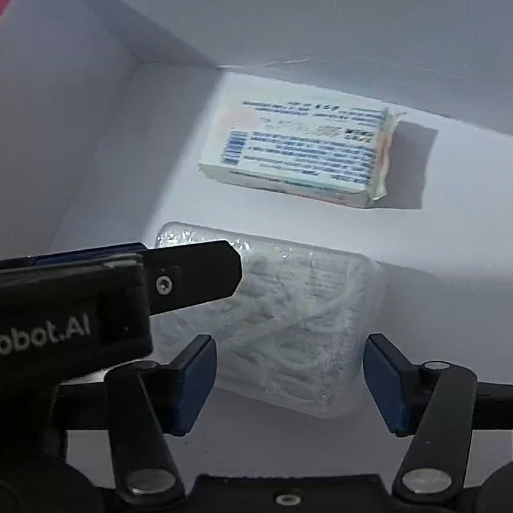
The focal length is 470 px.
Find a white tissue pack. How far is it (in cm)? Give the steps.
Pixel: (291, 330)
Opposite edges: (245, 395), (275, 240)
Apparent span = √((275 - 245)² + (395 - 240)²) = 158 px
Actual span ≈ 5.1 cm
Depth = focal length · actual span / apparent span = 470 · 5.1 / 158 = 15.2 cm
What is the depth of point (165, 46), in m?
0.236
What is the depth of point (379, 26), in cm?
15.8
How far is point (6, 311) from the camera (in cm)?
6.6
